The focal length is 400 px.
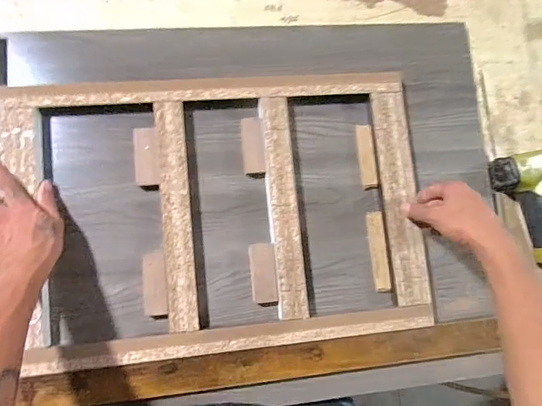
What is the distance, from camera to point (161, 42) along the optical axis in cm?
58.3

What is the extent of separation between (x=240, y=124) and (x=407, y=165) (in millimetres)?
247

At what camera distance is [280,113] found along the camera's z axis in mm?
562

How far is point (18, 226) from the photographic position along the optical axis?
452 millimetres

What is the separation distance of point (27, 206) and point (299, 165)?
36.1cm

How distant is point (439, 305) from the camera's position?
599mm

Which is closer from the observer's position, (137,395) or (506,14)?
(137,395)

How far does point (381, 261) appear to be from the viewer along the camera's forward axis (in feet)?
1.897

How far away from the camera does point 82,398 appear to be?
0.484m

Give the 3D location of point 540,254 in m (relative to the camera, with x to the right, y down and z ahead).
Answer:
(0.405, 0.078, 0.627)

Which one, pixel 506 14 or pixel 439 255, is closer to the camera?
pixel 439 255

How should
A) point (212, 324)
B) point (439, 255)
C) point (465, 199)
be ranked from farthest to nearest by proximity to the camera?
point (439, 255), point (212, 324), point (465, 199)

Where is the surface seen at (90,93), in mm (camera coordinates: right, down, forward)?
(-242, -147, 525)

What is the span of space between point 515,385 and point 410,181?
0.291 m

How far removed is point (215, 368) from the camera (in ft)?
1.694

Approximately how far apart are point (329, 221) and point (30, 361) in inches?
16.78

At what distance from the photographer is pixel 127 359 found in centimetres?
49.4

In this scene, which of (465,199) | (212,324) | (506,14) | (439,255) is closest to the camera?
(465,199)

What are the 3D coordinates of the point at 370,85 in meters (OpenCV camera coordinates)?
(0.146, -0.173, 0.597)

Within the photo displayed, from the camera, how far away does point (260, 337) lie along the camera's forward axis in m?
0.525

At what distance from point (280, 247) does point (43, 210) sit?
0.305m

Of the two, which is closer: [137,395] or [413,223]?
[137,395]

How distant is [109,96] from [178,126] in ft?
0.333
